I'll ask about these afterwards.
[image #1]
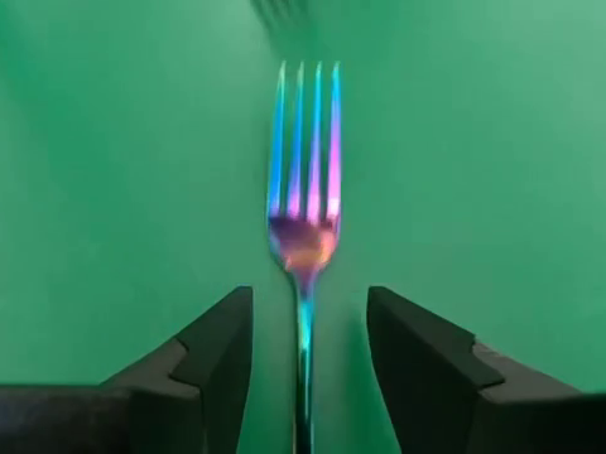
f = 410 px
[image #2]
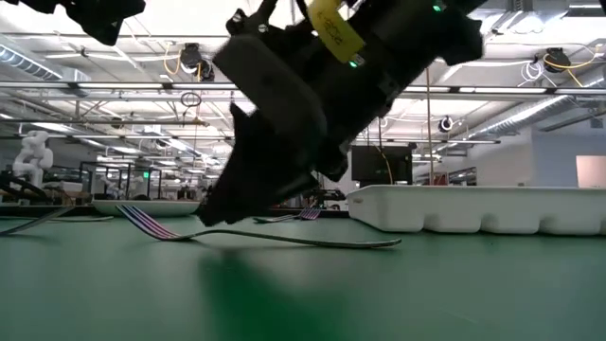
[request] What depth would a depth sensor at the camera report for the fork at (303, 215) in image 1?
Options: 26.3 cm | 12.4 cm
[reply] 12.4 cm
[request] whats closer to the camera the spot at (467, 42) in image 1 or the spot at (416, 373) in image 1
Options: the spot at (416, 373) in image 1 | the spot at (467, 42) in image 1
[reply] the spot at (416, 373) in image 1
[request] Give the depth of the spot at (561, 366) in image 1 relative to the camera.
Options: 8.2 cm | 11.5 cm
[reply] 11.5 cm
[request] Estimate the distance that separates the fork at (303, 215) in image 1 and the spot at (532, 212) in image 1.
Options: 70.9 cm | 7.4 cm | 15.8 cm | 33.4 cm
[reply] 7.4 cm
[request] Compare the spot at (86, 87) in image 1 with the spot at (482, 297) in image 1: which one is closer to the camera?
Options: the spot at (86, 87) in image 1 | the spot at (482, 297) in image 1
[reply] the spot at (482, 297) in image 1
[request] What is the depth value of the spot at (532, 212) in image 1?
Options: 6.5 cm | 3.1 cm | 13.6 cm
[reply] 13.6 cm
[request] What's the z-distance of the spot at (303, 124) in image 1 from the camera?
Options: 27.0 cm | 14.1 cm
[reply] 14.1 cm
